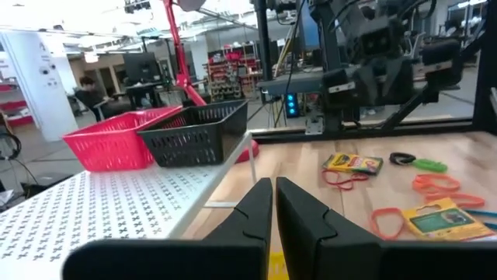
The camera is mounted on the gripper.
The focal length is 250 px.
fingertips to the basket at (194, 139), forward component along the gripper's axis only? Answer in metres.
I'd say 0.17 metres.
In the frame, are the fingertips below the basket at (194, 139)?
Yes.
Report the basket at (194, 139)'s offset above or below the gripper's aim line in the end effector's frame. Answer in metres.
The gripper should go 0.04 metres down.
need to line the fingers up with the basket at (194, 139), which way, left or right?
Pretty sure it's left.
